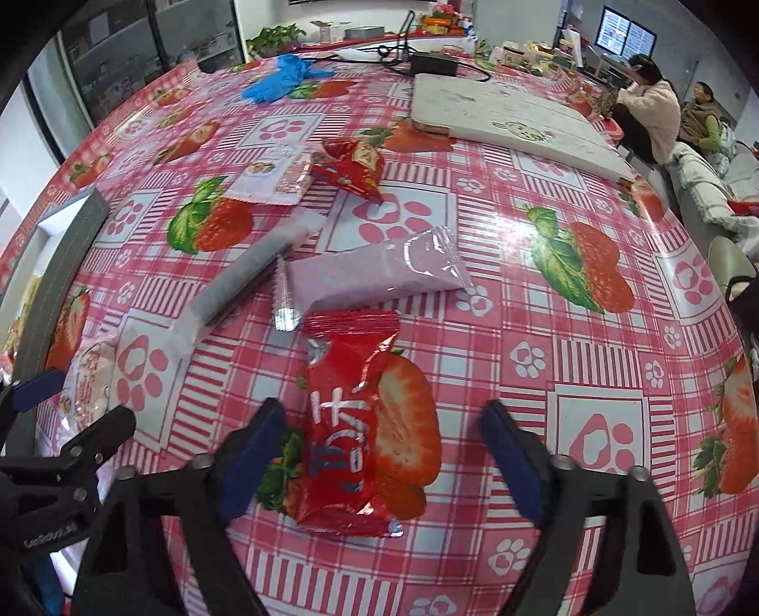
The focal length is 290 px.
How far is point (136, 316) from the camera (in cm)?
13.6
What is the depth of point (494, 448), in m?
0.094
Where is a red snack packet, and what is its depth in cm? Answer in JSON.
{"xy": [349, 427], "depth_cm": 9.5}
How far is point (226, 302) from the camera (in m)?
0.126
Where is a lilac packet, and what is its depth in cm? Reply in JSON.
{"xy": [375, 277], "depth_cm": 13.0}
